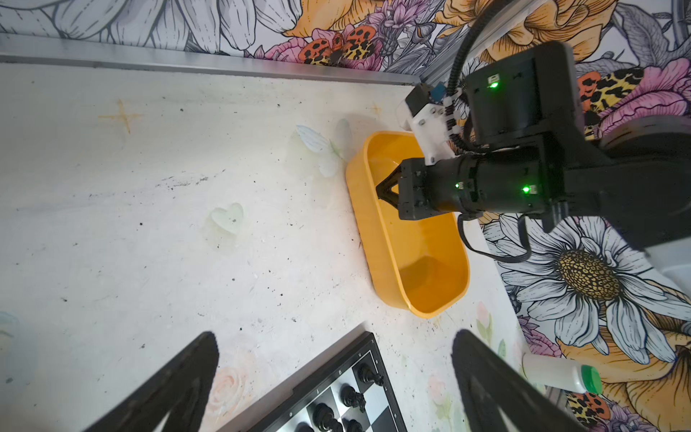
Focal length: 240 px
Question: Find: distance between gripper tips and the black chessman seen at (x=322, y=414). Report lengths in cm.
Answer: About 21.5 cm

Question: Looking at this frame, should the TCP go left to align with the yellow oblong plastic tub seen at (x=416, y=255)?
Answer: Nope

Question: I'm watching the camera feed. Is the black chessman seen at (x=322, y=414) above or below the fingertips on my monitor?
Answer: Below

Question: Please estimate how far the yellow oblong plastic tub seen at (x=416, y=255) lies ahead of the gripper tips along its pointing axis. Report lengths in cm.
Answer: About 27.4 cm

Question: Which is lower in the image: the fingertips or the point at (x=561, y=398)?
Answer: The point at (x=561, y=398)

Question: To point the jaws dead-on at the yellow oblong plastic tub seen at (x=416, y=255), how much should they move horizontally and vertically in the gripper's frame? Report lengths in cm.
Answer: Right: 14.0 cm, then down: 16.6 cm

